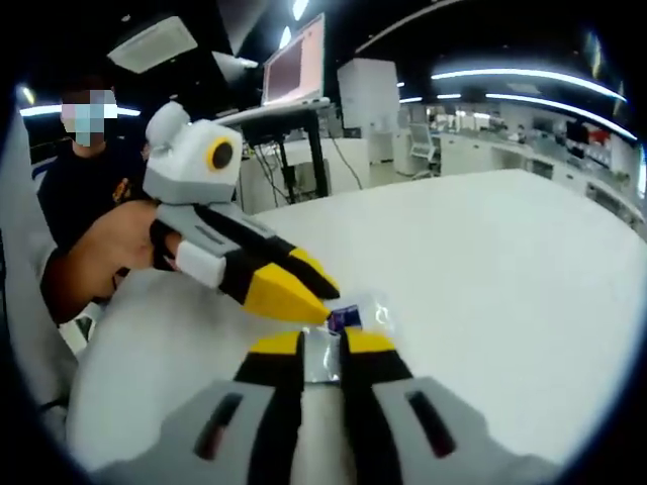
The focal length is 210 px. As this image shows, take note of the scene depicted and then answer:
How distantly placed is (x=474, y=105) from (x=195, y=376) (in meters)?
5.89

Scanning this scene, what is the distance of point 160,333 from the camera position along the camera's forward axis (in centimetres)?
13.2

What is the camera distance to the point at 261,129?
42.7 centimetres

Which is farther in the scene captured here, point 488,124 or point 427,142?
point 488,124

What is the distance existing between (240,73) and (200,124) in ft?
4.35

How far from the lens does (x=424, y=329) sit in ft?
0.38

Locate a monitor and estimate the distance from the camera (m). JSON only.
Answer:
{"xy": [294, 67], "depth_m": 0.407}

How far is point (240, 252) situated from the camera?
0.413 ft

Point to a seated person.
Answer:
(86,192)

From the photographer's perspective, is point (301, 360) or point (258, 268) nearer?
point (301, 360)

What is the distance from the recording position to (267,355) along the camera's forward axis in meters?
0.09

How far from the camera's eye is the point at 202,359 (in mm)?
114

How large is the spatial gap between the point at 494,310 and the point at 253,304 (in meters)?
0.17

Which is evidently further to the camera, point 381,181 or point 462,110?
point 462,110

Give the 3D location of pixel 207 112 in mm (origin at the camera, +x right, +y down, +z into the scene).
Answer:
(-3141, -3508, 4417)

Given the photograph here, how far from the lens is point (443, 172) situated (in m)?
2.39

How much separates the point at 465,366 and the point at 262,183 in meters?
1.69

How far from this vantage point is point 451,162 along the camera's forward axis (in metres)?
2.19

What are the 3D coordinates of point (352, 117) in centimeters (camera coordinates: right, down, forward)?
(65.1, -272.1, 411.1)
